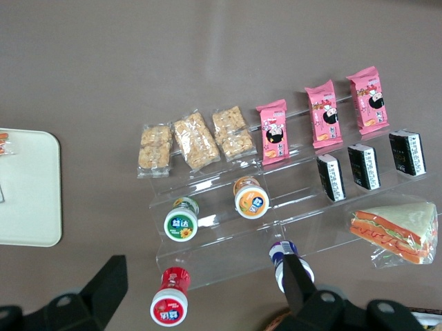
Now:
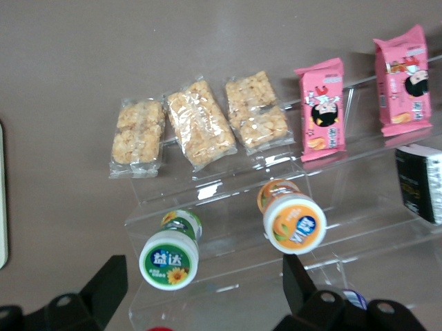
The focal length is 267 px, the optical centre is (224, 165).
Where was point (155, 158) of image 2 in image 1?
[167, 164]
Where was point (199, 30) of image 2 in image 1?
[194, 78]
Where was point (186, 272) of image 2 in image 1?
[191, 231]
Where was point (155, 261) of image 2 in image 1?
[173, 224]
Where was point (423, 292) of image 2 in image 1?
[350, 251]
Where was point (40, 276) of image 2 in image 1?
[84, 248]
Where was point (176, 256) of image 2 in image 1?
[185, 221]
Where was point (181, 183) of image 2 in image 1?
[184, 180]
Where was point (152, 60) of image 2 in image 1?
[162, 98]
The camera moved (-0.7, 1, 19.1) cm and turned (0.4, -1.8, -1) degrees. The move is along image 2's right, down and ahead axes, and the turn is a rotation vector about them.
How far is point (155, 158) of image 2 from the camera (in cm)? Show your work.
Match in image 1: (167, 164)
Lens distortion: small
Corrected for the turn = (167, 164) rotated by (-0.4, 1.8, 1) degrees = (176, 165)
Disparity in x = 176 - 155 = 21 px
Pixels from centre = 176 - 224 = -48 px
Depth = (focal length · move right - pixels from centre · move ahead) / disparity = (267 · (-0.7) - (-48) · 19.1) / 21 = (-186.9 - (-916.8)) / 21 = 729.9 / 21 = 34.8 cm
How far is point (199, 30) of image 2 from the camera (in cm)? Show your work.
Match in image 1: (194, 78)
Lens distortion: small
Corrected for the turn = (194, 78) rotated by (-0.4, 1.8, 1) degrees = (204, 80)
Disparity in y = 80 - 30 = 50 px
Pixels from centre = 80 - 165 = -85 px
Depth = (focal length · move down - pixels from centre · move ahead) / disparity = (267 · 1 - (-85) · 19.1) / 50 = (267 - (-1623.5)) / 50 = 1890.5 / 50 = 37.8 cm
